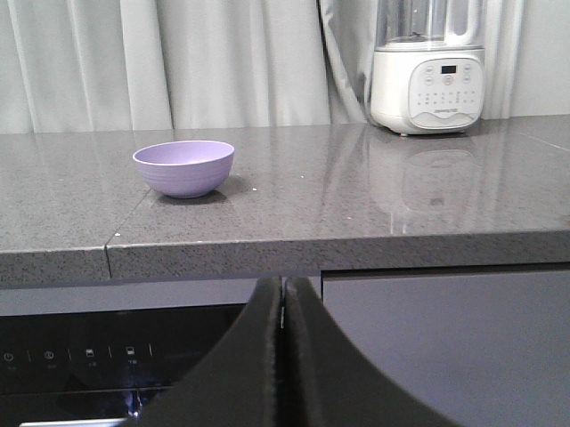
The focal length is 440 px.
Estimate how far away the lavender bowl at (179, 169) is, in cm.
55.5
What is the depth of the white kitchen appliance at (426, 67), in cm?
84.4
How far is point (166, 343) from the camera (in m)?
0.531
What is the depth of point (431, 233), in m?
0.474
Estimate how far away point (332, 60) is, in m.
1.027
